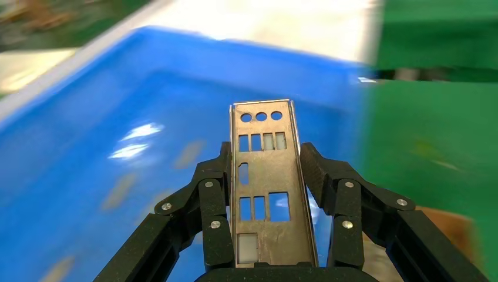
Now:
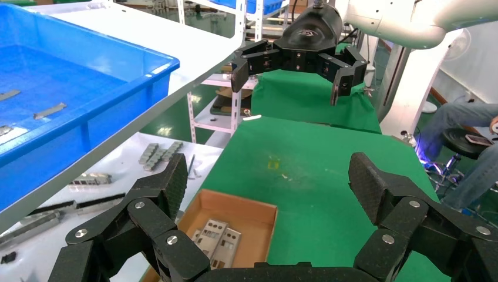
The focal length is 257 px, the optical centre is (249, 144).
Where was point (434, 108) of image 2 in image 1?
out of view
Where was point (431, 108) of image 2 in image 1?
out of view
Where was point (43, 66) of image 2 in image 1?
[198, 94]
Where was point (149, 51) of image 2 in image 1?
[325, 60]
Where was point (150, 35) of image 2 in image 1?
[267, 12]
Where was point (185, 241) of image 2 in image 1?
on the gripper
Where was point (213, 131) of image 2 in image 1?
hidden
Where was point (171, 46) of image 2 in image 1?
[297, 24]
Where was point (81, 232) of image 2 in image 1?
on the gripper
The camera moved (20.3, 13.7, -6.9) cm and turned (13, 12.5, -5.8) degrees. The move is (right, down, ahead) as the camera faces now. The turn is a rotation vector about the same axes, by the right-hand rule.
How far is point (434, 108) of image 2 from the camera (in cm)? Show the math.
Match in image 1: out of view, so can't triangulate
Depth ≈ 298.0 cm
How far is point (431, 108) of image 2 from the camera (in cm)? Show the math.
Match in image 1: out of view, so can't triangulate
Depth ≈ 297.6 cm
